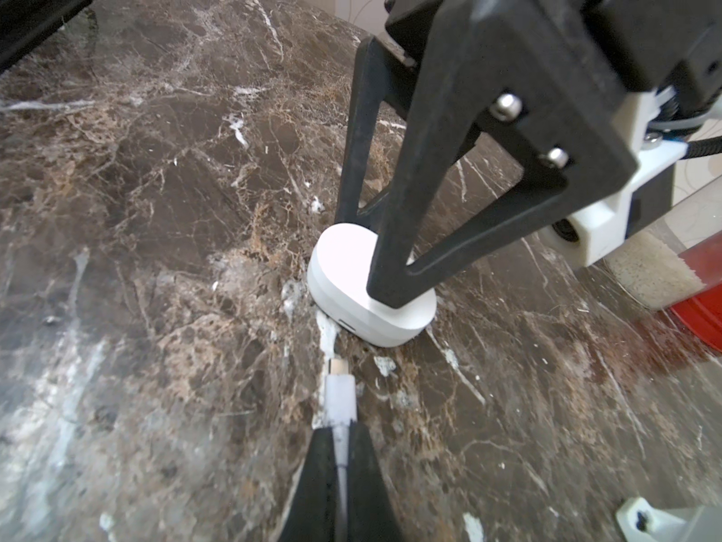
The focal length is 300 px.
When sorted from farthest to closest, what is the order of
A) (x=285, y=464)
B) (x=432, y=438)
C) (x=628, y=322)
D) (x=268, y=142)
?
(x=628, y=322) → (x=268, y=142) → (x=432, y=438) → (x=285, y=464)

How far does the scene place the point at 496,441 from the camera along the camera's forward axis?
0.142 m

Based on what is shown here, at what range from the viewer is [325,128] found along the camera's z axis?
230mm

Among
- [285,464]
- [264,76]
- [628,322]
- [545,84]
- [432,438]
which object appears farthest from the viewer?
[628,322]

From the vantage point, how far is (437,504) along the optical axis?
11.5cm

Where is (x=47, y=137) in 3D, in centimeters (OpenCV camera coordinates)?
(-14.3, -5.6, 12.7)

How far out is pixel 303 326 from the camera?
0.131m

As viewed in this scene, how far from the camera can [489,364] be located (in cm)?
16.7

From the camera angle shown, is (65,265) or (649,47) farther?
(65,265)

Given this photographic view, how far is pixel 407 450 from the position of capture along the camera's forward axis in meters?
0.122

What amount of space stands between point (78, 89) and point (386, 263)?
187 millimetres

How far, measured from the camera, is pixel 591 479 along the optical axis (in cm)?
15.4

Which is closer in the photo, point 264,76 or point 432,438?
point 432,438

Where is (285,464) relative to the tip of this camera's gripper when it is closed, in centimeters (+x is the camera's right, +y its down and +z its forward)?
(-1.9, 1.0, 0.5)

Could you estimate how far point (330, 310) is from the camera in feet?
0.422

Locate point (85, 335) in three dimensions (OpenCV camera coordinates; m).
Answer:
(-0.092, 0.020, 0.095)

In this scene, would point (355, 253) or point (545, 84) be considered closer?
point (545, 84)

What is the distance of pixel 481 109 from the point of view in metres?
0.072

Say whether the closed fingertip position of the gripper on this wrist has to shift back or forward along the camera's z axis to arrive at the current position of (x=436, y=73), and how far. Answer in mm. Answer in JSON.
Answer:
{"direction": "back", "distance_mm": 23}

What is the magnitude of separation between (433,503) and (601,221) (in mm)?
129

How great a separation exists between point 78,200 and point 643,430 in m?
0.316

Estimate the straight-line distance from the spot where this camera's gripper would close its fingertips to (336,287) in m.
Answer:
0.050

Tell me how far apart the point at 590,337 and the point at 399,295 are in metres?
0.189

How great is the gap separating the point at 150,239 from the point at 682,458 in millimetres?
310

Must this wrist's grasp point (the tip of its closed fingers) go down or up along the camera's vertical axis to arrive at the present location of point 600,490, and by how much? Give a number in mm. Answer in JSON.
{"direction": "down", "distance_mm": 47}

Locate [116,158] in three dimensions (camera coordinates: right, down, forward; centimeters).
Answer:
(-11.8, -5.0, 13.7)
